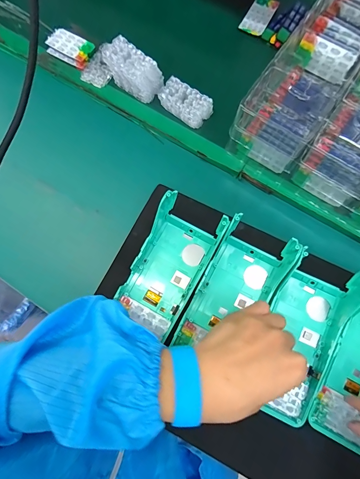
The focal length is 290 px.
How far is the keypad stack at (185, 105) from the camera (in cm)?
39.2
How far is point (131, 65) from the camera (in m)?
0.372
